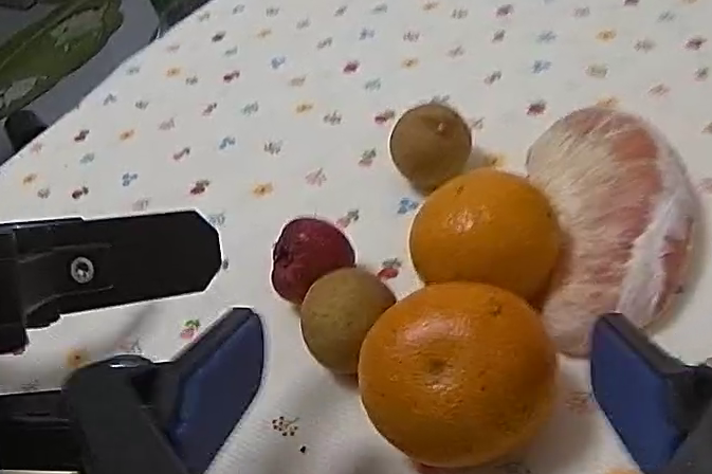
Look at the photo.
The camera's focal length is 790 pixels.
Given the location of the orange seen at (x=457, y=365), the move that brings the peeled grapefruit segment seen at (x=616, y=184) there in camera terms is 46 millimetres left, 34 millimetres down and 57 millimetres back.
If the robot picked up the red fruit seen at (x=310, y=247), it would carry it to the orange seen at (x=457, y=365) by moving it to the right in the frame.
Considering only the image's vertical axis, the way the red fruit seen at (x=310, y=247) lies from the orange seen at (x=457, y=365) is up.
